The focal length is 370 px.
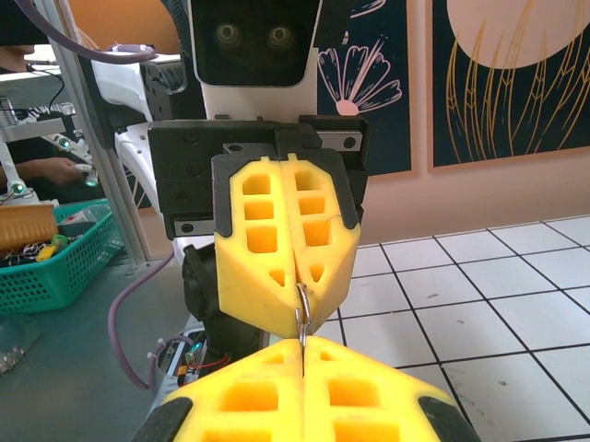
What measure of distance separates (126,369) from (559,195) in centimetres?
81.5

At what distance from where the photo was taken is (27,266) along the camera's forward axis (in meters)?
0.57

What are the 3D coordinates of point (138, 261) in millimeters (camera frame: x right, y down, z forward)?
(-327, 78, 760)

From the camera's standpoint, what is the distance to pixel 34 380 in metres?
0.48

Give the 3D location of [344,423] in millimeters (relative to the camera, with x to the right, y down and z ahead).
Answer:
(8, 31, 57)

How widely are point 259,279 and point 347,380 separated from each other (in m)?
0.05

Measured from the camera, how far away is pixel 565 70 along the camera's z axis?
2.118 feet

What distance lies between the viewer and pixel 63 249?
623mm

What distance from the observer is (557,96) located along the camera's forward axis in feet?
2.17

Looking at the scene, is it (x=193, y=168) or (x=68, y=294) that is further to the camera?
(x=68, y=294)

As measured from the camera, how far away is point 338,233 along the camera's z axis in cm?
12.4

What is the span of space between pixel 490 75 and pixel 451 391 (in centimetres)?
55.6

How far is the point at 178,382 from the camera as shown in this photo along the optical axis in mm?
428

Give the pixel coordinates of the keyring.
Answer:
(300, 315)

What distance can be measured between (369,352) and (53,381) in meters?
0.41

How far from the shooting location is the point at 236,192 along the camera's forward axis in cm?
12.8

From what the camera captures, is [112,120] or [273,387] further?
[112,120]

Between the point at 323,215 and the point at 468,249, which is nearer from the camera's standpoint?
the point at 323,215
